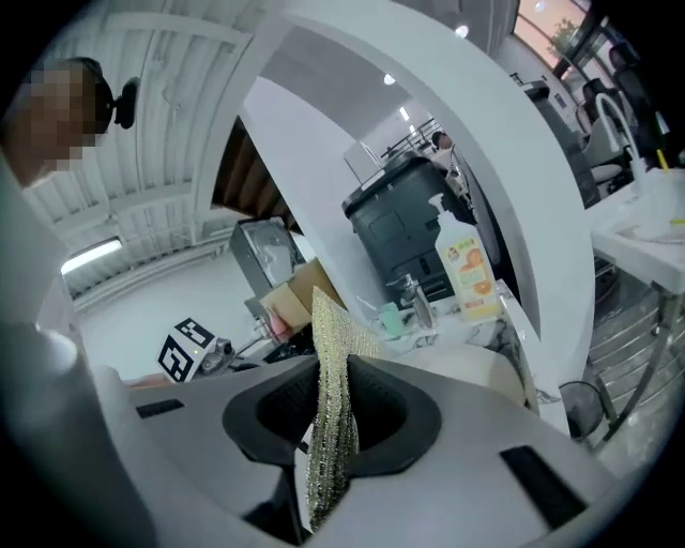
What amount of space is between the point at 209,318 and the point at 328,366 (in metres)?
3.418

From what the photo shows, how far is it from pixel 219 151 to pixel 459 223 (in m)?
2.054

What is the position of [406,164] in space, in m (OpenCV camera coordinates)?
(0.293, -0.493, 0.611)

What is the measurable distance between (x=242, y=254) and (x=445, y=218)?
1.907 meters

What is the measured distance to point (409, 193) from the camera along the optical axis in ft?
2.193

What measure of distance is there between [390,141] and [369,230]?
5.117 metres

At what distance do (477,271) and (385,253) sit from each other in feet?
1.818

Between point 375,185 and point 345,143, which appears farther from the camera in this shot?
point 345,143

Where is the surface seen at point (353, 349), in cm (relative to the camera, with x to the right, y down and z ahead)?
(0.9, 5.1, 10.6)

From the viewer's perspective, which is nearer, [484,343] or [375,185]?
[484,343]

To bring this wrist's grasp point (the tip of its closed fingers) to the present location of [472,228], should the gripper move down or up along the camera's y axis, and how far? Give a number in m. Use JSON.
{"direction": "up", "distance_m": 0.151}

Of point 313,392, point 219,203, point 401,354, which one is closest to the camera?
point 313,392

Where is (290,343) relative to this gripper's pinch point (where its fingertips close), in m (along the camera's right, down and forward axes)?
(-0.252, 0.302, 0.686)

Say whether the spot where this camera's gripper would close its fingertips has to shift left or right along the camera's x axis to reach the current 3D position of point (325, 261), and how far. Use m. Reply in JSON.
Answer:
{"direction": "left", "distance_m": 0.079}

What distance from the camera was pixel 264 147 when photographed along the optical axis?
0.912 meters

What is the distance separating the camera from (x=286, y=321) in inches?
41.98

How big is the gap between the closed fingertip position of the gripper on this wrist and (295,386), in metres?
0.038

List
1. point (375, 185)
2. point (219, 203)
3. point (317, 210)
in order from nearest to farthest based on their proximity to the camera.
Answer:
point (375, 185) < point (317, 210) < point (219, 203)

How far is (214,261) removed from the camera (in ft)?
9.243

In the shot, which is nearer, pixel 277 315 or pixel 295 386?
pixel 295 386

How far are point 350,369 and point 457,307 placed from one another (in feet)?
1.504

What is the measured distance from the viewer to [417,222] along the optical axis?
27.20 inches

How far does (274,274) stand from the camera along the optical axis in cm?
159.8

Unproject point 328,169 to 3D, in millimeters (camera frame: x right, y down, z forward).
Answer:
(-113, -975, 1345)

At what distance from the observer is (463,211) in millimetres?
617

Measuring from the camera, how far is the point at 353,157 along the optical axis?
1.666 metres

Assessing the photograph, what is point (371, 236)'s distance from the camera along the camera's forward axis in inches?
33.30
